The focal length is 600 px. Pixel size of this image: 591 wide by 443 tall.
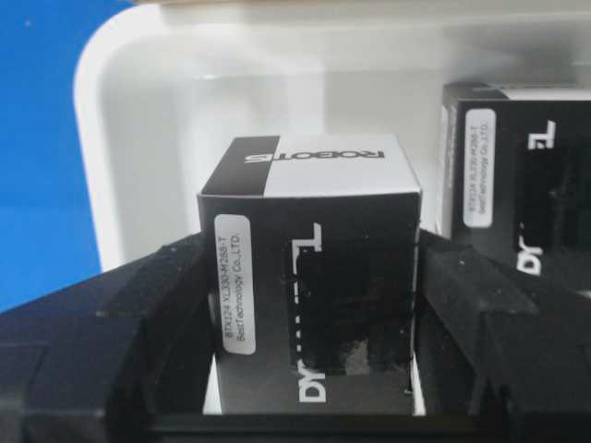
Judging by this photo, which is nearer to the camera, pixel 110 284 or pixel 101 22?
pixel 110 284

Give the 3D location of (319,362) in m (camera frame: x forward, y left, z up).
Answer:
(0.134, -0.006, -0.030)

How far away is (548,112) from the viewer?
0.550ft

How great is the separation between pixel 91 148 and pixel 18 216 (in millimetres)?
82

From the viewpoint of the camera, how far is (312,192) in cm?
12.1

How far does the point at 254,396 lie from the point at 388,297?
1.57 inches

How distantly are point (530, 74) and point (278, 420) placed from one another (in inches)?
7.18

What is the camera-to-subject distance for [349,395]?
13.7cm

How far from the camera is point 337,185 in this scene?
0.12 metres

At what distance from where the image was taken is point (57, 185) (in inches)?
10.24

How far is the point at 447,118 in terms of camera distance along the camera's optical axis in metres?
0.20

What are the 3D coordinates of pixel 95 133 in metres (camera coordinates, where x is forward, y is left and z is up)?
(0.207, 0.068, 0.033)

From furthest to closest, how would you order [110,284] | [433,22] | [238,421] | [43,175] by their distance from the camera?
[43,175], [433,22], [110,284], [238,421]

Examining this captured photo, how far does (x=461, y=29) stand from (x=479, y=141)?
0.04 meters

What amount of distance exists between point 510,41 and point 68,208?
0.623 feet

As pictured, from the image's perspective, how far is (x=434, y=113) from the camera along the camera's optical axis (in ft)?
0.74

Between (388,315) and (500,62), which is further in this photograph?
(500,62)

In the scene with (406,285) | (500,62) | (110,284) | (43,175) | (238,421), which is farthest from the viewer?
(43,175)

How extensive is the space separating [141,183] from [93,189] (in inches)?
0.81

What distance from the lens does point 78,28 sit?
23.6 cm

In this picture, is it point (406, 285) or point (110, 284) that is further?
point (406, 285)

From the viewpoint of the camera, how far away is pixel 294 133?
235 millimetres

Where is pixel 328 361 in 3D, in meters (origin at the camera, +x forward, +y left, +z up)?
(0.134, -0.008, -0.029)
